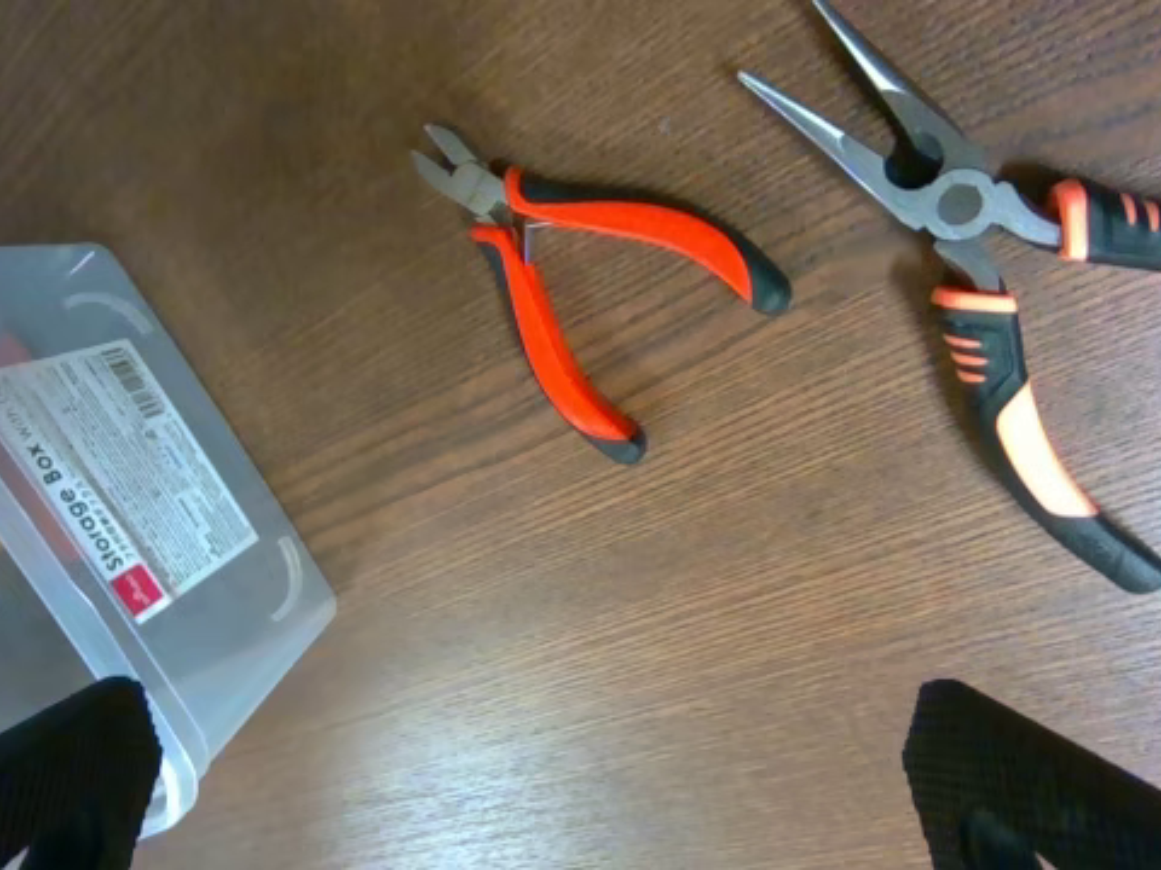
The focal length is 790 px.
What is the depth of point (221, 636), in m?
0.244
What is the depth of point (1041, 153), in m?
0.185
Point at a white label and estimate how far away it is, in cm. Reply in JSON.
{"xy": [81, 412], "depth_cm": 23.8}
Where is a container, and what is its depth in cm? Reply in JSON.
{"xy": [32, 542], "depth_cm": 20.7}
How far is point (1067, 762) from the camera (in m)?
0.071
